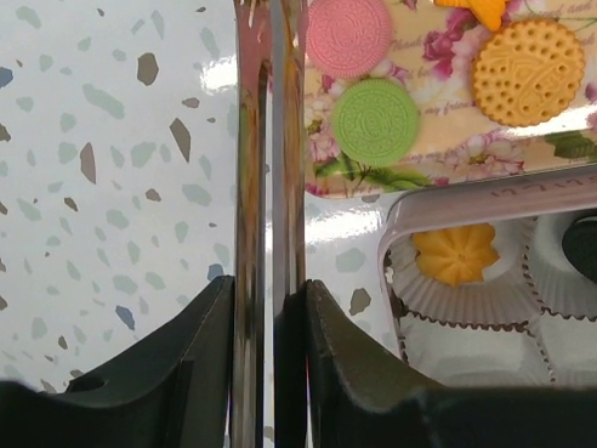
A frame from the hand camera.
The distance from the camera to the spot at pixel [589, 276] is 23.3 centimeters.
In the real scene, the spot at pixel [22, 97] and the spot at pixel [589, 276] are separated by 35.1 centimeters, point to point.
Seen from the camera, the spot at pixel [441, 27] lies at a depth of 22.1 centimeters.
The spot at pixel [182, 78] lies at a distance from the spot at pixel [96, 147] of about 8.0 centimeters.
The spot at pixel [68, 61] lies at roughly 28.7 centimeters from the camera.
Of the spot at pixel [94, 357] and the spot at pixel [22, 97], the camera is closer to the spot at pixel [22, 97].
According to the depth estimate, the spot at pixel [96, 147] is 30.4 centimeters from the camera.
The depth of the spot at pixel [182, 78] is 27.1 centimeters.
